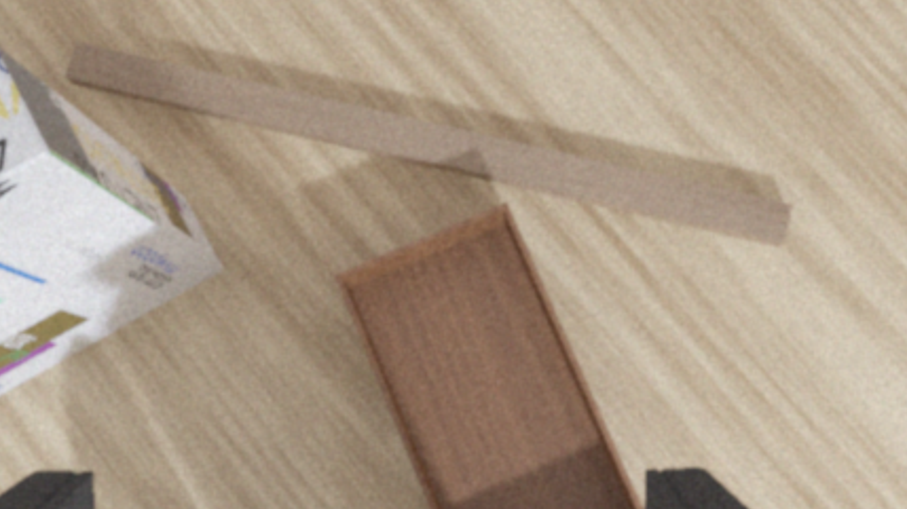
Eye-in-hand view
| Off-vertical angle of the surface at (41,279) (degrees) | 0 |
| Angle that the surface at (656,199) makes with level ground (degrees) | 1 |
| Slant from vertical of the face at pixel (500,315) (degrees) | 90 |
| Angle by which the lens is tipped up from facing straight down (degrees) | 11 |
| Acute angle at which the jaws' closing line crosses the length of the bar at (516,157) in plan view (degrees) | 14 |
